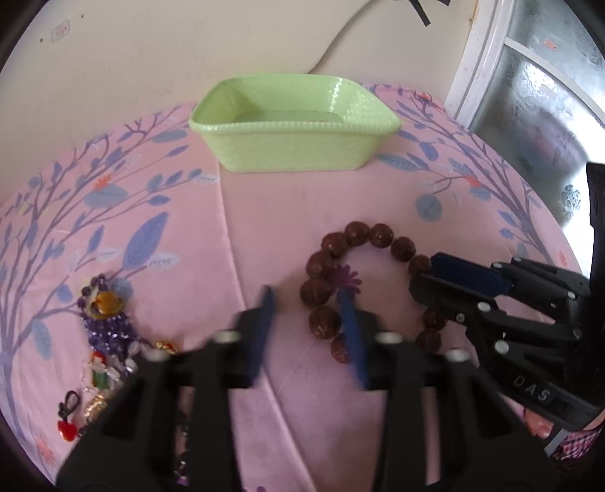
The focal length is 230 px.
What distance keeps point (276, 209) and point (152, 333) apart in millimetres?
120

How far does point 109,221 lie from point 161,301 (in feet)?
0.333

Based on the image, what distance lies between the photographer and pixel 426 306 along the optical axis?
0.397 feet

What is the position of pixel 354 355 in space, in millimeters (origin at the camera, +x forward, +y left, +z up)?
(78, -18, -43)

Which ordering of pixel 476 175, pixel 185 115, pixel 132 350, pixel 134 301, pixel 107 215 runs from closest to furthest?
1. pixel 132 350
2. pixel 134 301
3. pixel 107 215
4. pixel 476 175
5. pixel 185 115

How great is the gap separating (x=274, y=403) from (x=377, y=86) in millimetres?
480

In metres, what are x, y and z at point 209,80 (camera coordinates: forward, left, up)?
(0.257, 0.137, 0.229)

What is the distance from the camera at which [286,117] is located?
0.262m

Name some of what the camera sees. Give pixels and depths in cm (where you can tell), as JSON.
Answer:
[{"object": "brown bead bracelet", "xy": [379, 234]}, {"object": "red charm", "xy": [68, 429]}, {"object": "light green basket", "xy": [295, 152], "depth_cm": 17.4}]

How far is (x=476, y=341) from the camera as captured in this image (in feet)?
0.254

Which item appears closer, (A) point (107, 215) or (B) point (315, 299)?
(B) point (315, 299)

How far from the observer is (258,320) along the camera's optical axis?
0.298 feet

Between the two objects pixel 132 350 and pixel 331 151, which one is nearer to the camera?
pixel 132 350

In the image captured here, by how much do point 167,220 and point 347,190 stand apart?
0.145 m

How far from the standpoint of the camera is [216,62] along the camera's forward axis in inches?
9.34

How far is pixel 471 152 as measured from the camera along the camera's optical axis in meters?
0.282

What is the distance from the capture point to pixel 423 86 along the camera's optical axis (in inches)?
15.23

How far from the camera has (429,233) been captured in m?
0.169
